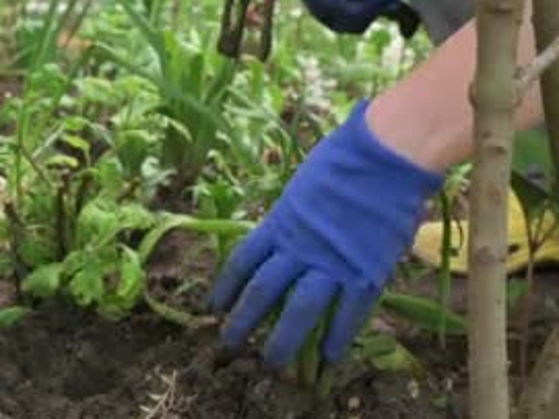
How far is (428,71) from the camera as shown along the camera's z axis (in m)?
1.38

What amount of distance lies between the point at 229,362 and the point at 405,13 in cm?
77

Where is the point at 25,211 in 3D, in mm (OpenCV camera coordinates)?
(-312, 2, 1522)

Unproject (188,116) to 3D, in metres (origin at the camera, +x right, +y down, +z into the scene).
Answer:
(-0.13, -0.13, 1.76)

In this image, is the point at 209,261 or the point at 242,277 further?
the point at 209,261

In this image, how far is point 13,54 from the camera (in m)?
2.47

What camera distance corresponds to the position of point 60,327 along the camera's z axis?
1.43 metres

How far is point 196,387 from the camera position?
131 centimetres

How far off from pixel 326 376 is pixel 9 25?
53.3 inches

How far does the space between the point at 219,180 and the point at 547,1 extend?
2.57 feet

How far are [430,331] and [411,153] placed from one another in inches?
10.8

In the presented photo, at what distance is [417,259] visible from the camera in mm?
1776

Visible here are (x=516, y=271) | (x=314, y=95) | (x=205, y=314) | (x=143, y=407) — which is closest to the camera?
(x=143, y=407)

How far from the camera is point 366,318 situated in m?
1.34

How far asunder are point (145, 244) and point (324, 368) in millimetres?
259

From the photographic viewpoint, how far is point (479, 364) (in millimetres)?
840

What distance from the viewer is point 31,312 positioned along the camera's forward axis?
1.44 metres

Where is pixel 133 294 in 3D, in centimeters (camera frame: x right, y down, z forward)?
(-16, 10, 140)

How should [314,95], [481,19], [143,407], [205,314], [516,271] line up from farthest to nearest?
[314,95]
[516,271]
[205,314]
[143,407]
[481,19]

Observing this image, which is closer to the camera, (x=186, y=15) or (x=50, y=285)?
(x=50, y=285)

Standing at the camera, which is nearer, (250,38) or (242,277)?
(242,277)

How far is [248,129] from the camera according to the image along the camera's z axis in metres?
1.90

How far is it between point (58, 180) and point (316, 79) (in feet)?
3.05
